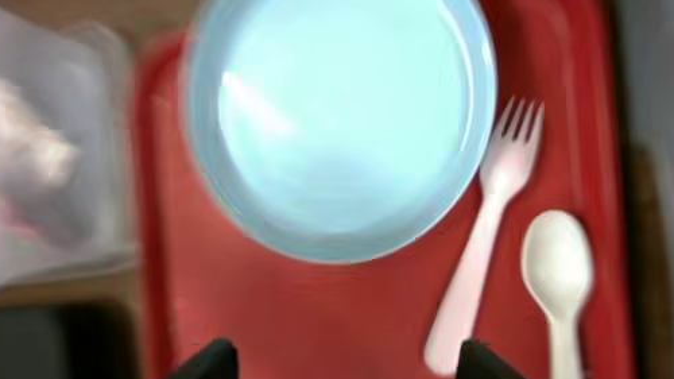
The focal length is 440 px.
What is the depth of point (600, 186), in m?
0.215
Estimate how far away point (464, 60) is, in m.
0.229
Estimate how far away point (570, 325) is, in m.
0.221
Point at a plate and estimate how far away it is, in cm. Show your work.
Pixel: (339, 99)
Opposite edges: (185, 109), (494, 109)
Apparent span = 494 - 185 = 309 px
Actual span: about 18.3 cm
Distance from the camera = focal length * actual span / apparent span = 440 * 18.3 / 309 = 26.1 cm
